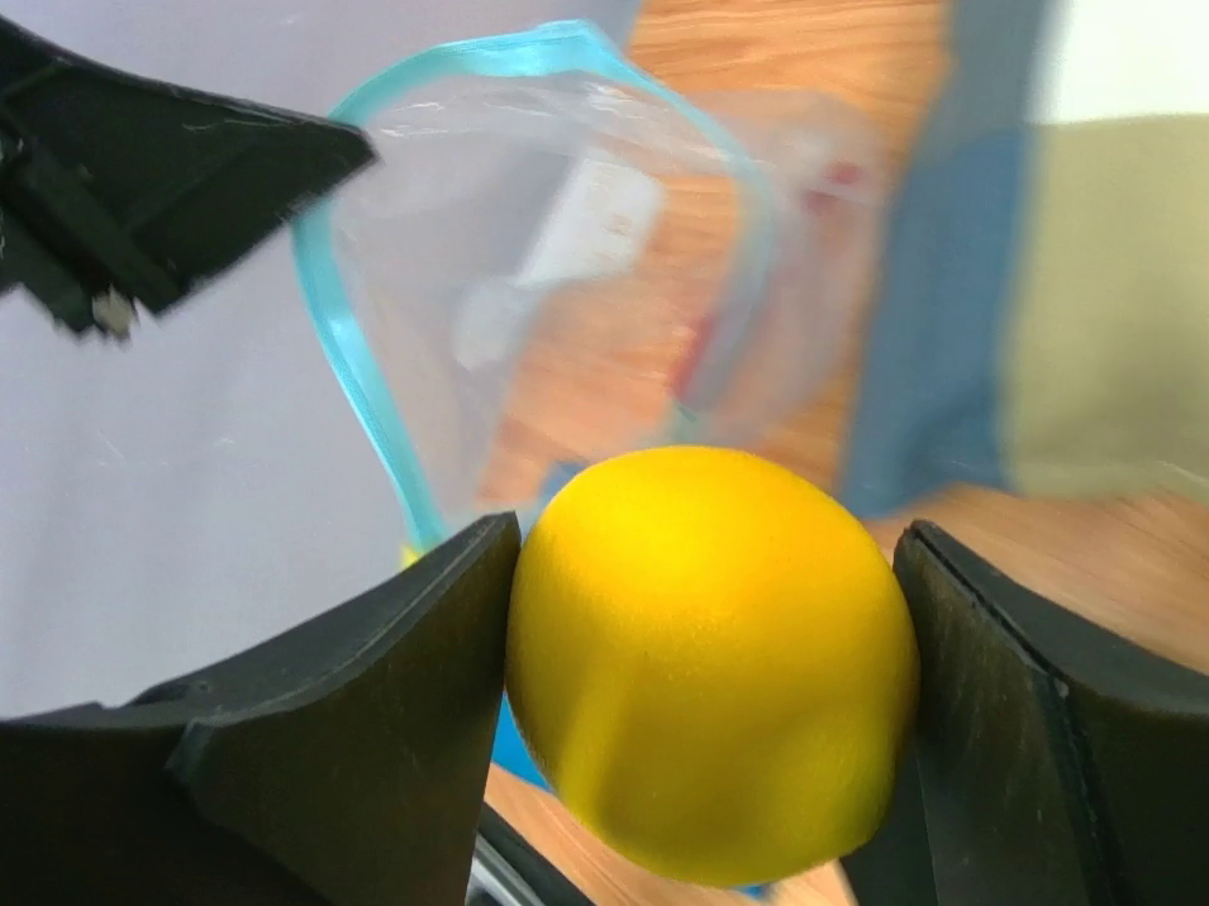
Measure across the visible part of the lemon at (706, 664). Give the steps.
Actual span ≈ 6.1 cm
Opposite edges: (509, 616), (909, 715)
Span in pixels = sqrt((909 - 509)^2 + (715 - 616)^2) = 412 px
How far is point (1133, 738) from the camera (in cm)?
6.3
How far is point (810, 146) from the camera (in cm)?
52.3
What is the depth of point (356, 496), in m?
0.654
